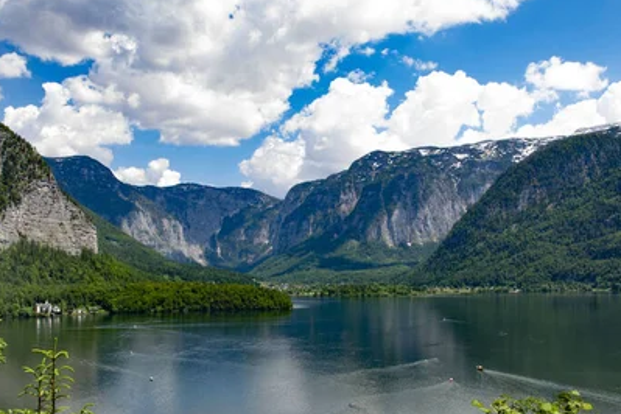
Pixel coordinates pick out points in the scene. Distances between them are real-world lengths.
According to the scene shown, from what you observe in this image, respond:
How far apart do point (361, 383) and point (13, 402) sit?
37.2m

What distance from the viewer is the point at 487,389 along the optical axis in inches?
2612

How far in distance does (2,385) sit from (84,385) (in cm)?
878

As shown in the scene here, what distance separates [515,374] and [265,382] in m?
31.3

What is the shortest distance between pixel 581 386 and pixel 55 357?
67.3 meters

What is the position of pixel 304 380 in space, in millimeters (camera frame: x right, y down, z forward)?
(-705, 21716, 74659)

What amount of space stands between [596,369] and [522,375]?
33.8ft

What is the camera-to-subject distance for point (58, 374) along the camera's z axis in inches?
424

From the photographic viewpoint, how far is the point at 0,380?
72.7 metres

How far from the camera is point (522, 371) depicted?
75963mm

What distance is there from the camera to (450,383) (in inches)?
2779

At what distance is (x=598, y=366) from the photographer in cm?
7649

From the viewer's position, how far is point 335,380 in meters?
73.8

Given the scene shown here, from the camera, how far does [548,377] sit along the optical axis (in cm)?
7116

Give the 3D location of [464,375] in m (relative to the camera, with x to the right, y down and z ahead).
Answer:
(19.62, 21.45, 75.02)

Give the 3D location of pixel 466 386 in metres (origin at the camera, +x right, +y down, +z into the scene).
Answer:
(18.20, 20.97, 68.84)

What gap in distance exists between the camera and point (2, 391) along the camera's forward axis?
216ft
